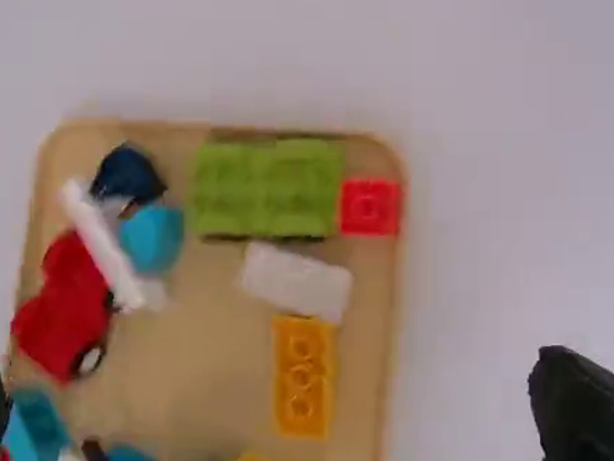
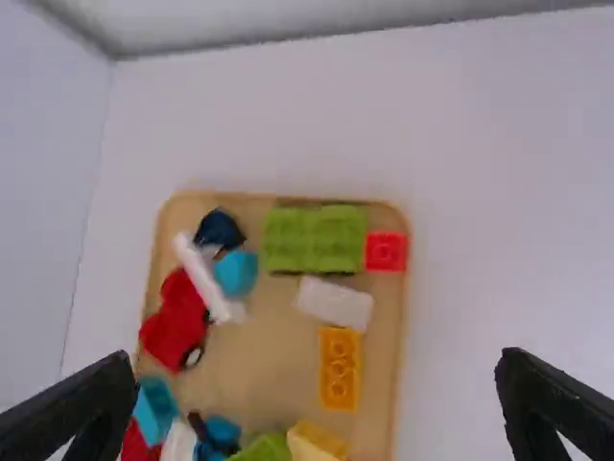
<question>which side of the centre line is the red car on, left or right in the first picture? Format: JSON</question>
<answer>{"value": "left"}</answer>
